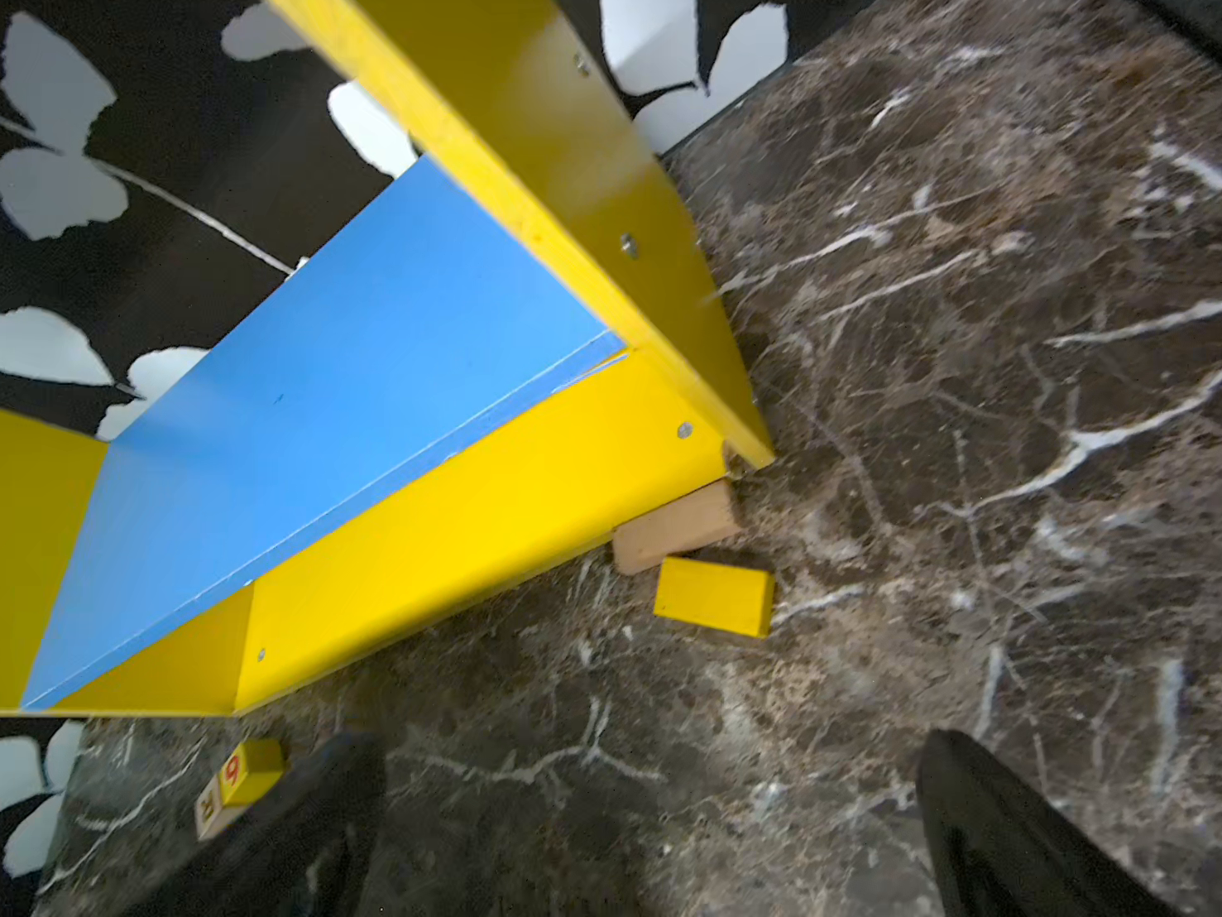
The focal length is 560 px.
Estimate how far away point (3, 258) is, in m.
0.443
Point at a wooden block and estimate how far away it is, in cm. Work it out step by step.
Position in the image: (686, 525)
Edge pixels: (613, 552), (735, 503)
Span in the image = √((735 - 613)² + (552 - 503)²) = 131 px
Actual span ≈ 7.7 cm
Distance from the camera = focal length · actual span / span in the image = 560 · 7.7 / 131 = 32.9 cm
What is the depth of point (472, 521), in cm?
40.2
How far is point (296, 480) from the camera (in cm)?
28.8
